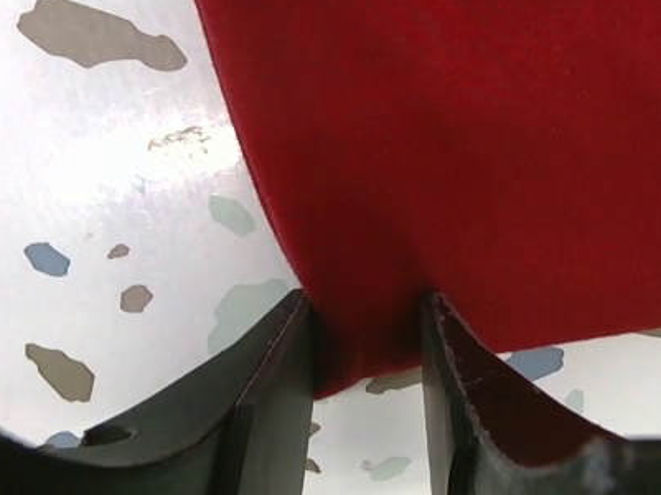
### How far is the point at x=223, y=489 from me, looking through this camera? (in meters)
The depth is 0.07 meters.

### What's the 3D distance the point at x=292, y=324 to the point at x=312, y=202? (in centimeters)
About 3 centimeters, straight-line.

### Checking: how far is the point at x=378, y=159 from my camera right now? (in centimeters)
Estimated at 14 centimeters.

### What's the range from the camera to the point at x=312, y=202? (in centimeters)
14 centimeters, roughly.

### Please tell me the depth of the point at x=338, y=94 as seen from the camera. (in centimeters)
I'd estimate 13 centimeters.

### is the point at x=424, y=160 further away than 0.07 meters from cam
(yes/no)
yes

